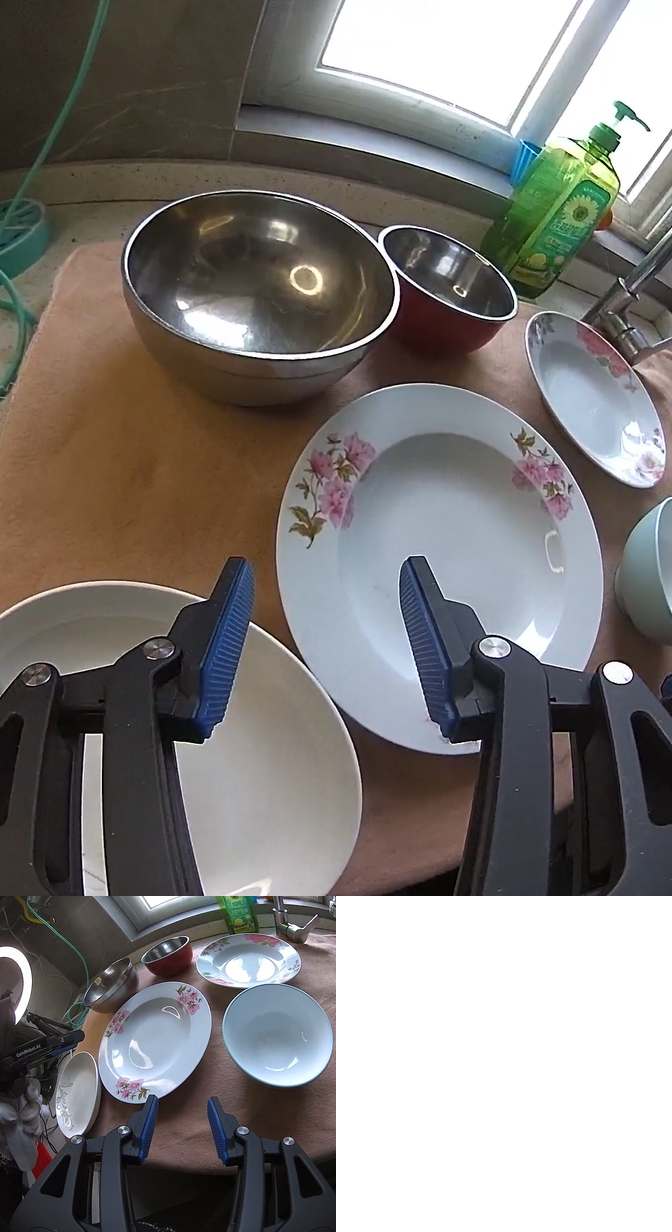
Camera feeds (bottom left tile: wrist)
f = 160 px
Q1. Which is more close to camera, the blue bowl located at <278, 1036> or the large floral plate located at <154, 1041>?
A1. The blue bowl.

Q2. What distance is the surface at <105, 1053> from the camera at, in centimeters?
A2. 26.7 cm.

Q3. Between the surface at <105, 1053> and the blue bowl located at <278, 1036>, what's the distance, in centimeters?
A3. 26.4 cm.

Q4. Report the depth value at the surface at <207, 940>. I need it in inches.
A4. 14.2 in.

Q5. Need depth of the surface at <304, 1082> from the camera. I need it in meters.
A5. 0.086 m.

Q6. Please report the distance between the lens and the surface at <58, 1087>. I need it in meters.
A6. 0.320 m.

